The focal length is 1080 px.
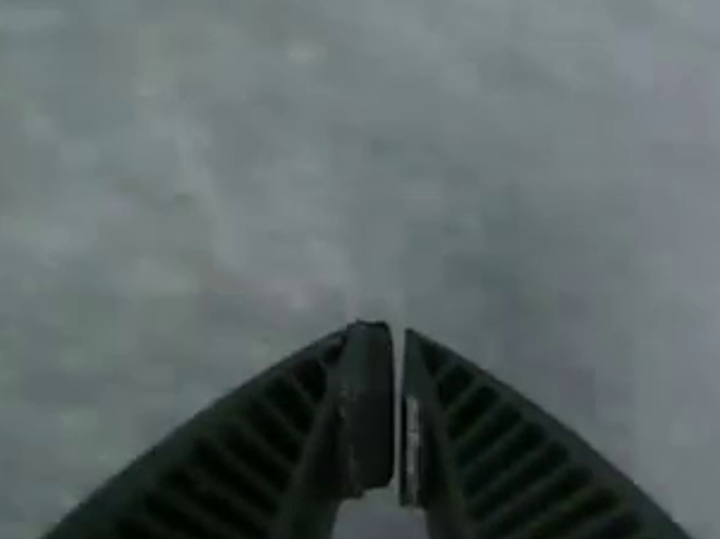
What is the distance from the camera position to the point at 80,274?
0.293m

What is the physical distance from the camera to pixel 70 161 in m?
0.291

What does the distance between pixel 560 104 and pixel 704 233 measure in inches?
2.92

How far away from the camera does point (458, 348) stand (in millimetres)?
338

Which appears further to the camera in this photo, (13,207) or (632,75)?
(632,75)

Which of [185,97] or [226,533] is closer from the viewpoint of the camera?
[226,533]

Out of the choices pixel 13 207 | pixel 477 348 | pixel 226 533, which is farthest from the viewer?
pixel 477 348

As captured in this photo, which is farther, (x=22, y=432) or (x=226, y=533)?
(x=22, y=432)

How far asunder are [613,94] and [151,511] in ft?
0.934

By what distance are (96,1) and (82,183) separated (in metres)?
0.049

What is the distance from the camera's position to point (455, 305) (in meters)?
0.336

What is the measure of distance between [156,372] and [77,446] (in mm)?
27

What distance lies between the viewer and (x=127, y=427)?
0.299 m

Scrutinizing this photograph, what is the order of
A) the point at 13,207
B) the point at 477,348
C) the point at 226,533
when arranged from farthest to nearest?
1. the point at 477,348
2. the point at 13,207
3. the point at 226,533

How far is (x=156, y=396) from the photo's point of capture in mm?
302

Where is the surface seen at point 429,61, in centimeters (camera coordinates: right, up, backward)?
(2.1, 6.4, -32.8)

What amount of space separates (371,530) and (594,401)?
0.284ft

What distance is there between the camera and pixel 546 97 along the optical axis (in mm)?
345

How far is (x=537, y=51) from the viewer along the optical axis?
342 mm

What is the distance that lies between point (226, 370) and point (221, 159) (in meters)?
0.059

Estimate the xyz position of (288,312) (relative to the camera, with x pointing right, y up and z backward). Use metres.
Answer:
(-0.020, -0.012, -0.315)

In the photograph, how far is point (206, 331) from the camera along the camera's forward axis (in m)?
0.306

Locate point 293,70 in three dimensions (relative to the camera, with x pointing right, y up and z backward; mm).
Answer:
(-19, 57, -312)
